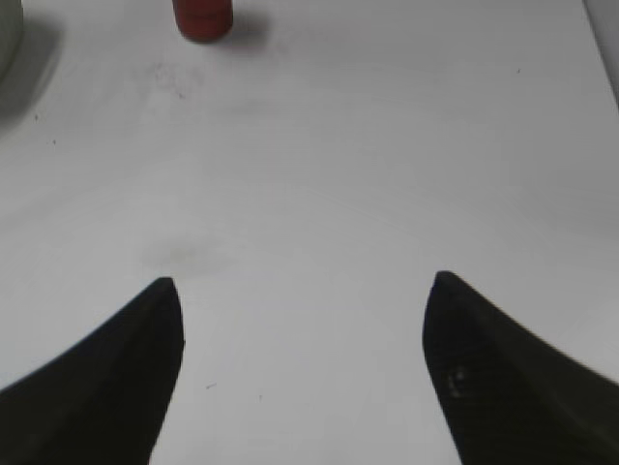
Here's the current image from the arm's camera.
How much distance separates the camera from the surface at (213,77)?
0.427 m.

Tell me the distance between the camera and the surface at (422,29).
0.475 m.

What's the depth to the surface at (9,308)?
0.308 m.

